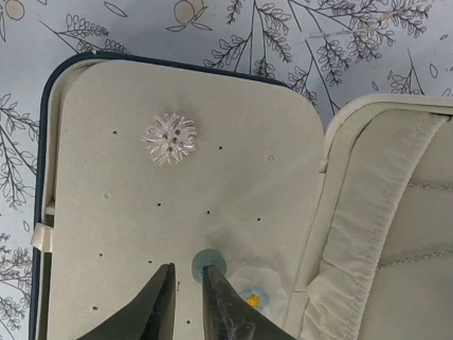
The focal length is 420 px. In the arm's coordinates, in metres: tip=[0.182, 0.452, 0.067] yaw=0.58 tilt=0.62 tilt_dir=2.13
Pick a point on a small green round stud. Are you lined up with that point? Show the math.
Small green round stud: at (206, 257)
Going straight down, the gripper lands at: (189, 250)
Error right in the picture ≈ 0.007 m
Error up in the picture ≈ 0.000 m
Picture right, in the arm's axes = (cos(yaw), sin(yaw)) = (cos(0.58), sin(0.58)) = (0.836, 0.548)
Picture up, in the arm's axes = (-sin(yaw), cos(yaw)) = (-0.548, 0.836)
Move = error right × picture right + error up × picture up = 0.007 × (0.836, 0.548) + 0.000 × (-0.548, 0.836) = (0.006, 0.004) m
Goal = tip + move = (0.182, 0.452) + (0.006, 0.004) = (0.188, 0.456) m
Distance to move = √(0.006² + 0.004²) = 0.007 m
Lined up (within 0.02 m)? 0.007 < 0.02, so yes
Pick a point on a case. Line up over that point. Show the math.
Case: at (385, 218)
Going straight down, the gripper lands at: (189, 250)
Error right in the picture ≈ 0.070 m
Error up in the picture ≈ 0.019 m
Picture right, in the arm's axes = (cos(yaw), sin(yaw)) = (cos(0.58), sin(0.58)) = (0.836, 0.548)
Picture up, in the arm's axes = (-sin(yaw), cos(yaw)) = (-0.548, 0.836)
Move = error right × picture right + error up × picture up = 0.070 × (0.836, 0.548) + 0.019 × (-0.548, 0.836) = (0.048, 0.054) m
Goal = tip + move = (0.182, 0.452) + (0.048, 0.054) = (0.230, 0.506) m
Distance to move = √(0.048² + 0.054²) = 0.072 m
Lined up before the move (within 0.02 m)? 0.072 ≥ 0.02, so no
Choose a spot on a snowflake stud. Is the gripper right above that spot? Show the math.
Snowflake stud: at (169, 141)
Going straight down, the gripper lands at: (189, 250)
Error right in the picture ≈ -0.007 m
Error up in the picture ≈ 0.045 m
Picture right, in the arm's axes = (cos(yaw), sin(yaw)) = (cos(0.58), sin(0.58)) = (0.836, 0.548)
Picture up, in the arm's axes = (-sin(yaw), cos(yaw)) = (-0.548, 0.836)
Move = error right × picture right + error up × picture up = -0.007 × (0.836, 0.548) + 0.045 × (-0.548, 0.836) = (-0.031, 0.034) m
Goal = tip + move = (0.182, 0.452) + (-0.031, 0.034) = (0.151, 0.486) m
Distance to move = √((-0.031)² + 0.034²) = 0.046 m
Lined up (within 0.02 m)? 0.046 ≥ 0.02, so no
